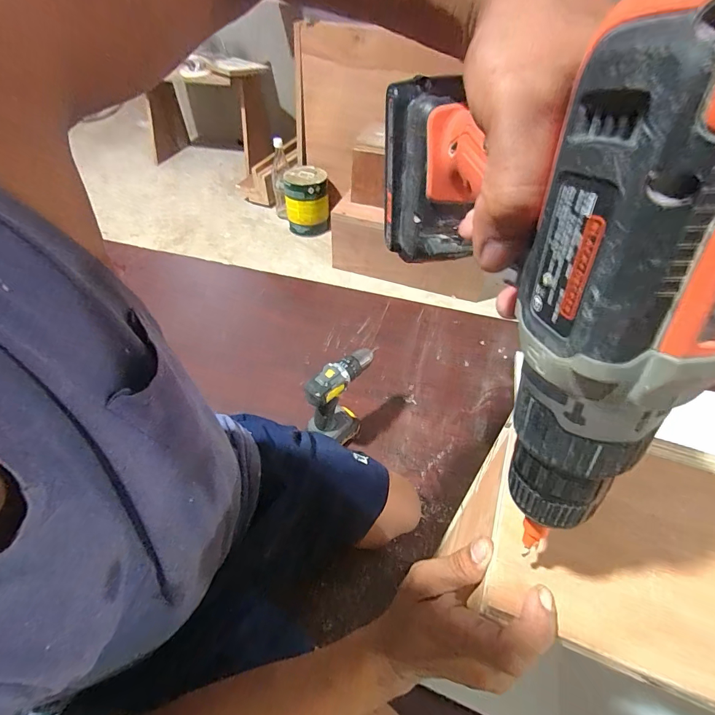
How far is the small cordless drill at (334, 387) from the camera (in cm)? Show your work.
Edge pixels: (363, 348), (343, 445)
Real span ≈ 21.3 cm
Apparent span = √((363 − 343)² + (445 − 348)²) = 99 px
Focal length ≈ 380 px
Depth = focal length × real span ÷ apparent span = 380 × 21.3 ÷ 99 = 81.8 cm
